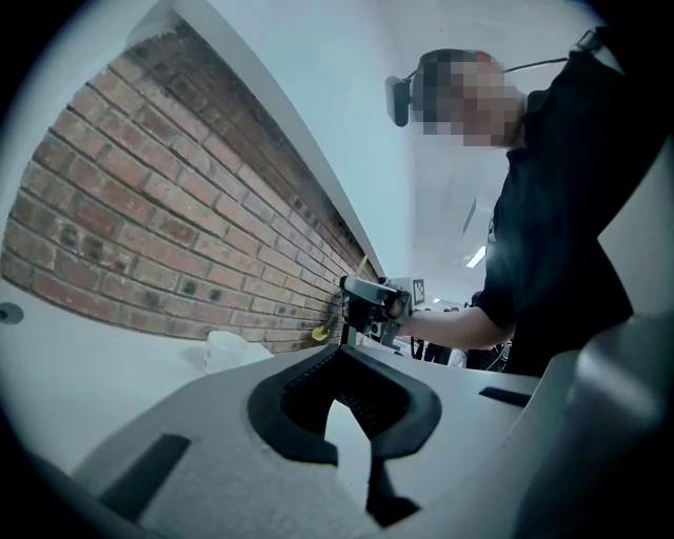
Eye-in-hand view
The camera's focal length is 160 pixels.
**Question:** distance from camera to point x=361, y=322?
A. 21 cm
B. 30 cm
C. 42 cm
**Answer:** B

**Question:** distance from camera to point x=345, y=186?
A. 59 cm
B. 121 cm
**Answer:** A

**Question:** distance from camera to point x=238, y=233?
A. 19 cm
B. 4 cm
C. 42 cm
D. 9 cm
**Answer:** C

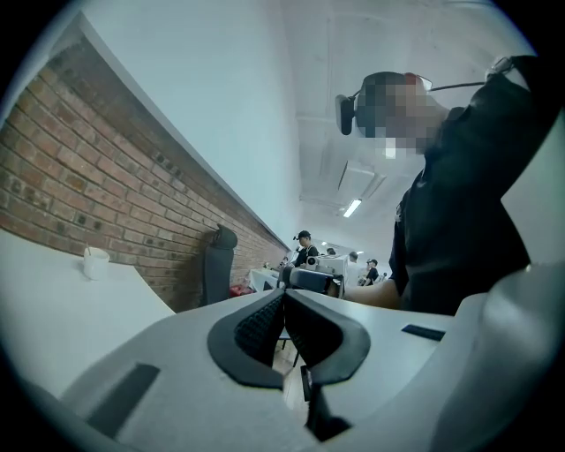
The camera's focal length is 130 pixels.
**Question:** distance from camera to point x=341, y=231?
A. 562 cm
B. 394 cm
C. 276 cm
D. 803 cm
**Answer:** B

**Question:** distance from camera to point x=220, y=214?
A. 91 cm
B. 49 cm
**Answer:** A

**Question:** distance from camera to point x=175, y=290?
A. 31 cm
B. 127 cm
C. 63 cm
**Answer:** C

